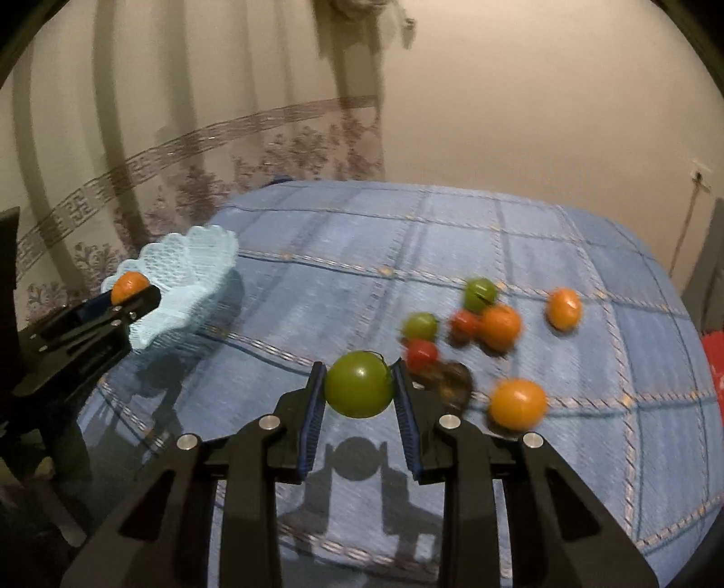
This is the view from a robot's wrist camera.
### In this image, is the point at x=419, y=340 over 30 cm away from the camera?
no

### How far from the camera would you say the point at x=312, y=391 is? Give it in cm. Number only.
9.4

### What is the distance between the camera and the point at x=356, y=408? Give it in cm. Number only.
10.4

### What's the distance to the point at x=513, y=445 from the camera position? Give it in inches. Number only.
2.5

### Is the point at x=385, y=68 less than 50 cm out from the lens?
no

